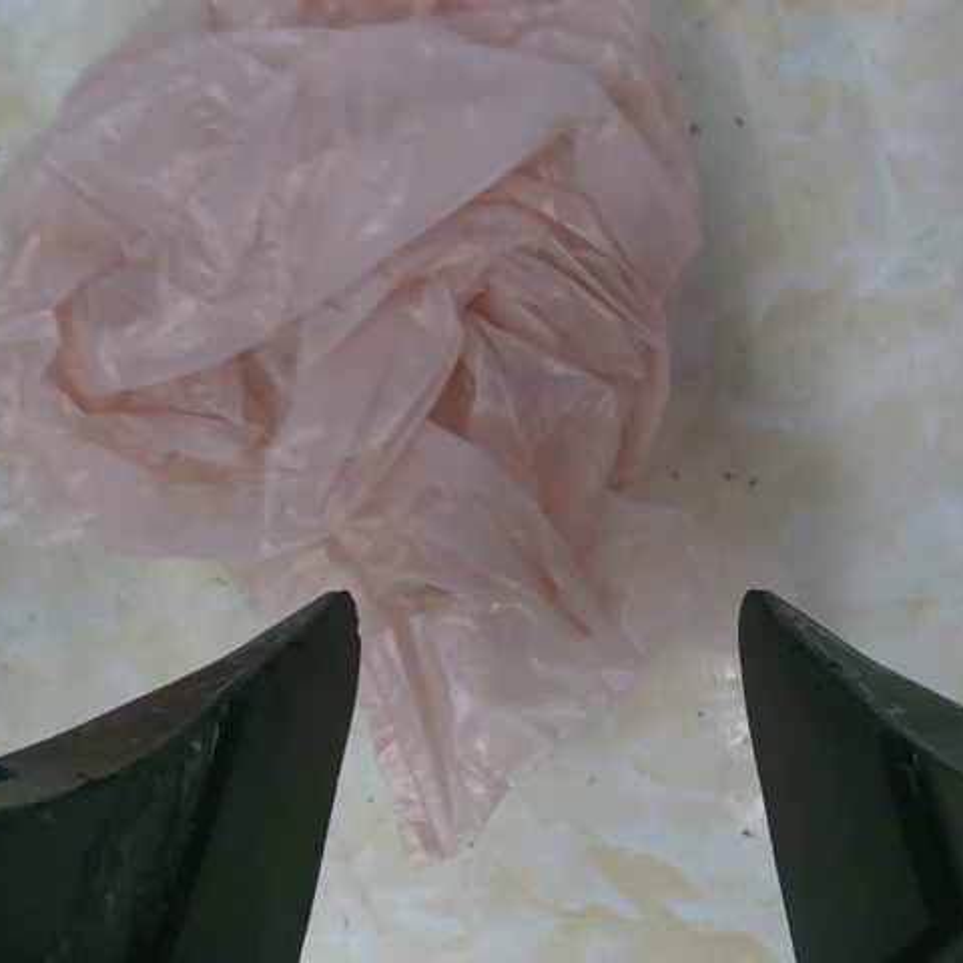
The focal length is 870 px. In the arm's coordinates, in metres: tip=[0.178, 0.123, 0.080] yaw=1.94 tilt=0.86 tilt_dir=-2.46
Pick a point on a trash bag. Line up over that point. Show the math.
Trash bag: at (336, 241)
Spot straight below the gripper: (612, 573)
Offset right in the image ≈ -0.051 m
Offset up in the image ≈ 0.068 m
Image right, in the arm's axes = (cos(yaw), sin(yaw)) = (cos(1.94), sin(1.94)) = (-0.361, 0.933)
Image up, in the arm's axes = (-sin(yaw), cos(yaw)) = (-0.933, -0.361)
Move = offset right × image right + offset up × image up = -0.051 × (-0.361, 0.933) + 0.068 × (-0.933, -0.361) = (-0.045, -0.072) m
Target = tip + move = (0.178, 0.123) + (-0.045, -0.072) = (0.133, 0.051) m
Distance to move = √((-0.045)² + (-0.072)²) = 0.085 m
Lined up to begin with (within 0.02 m)? 0.085 ≥ 0.02, so no
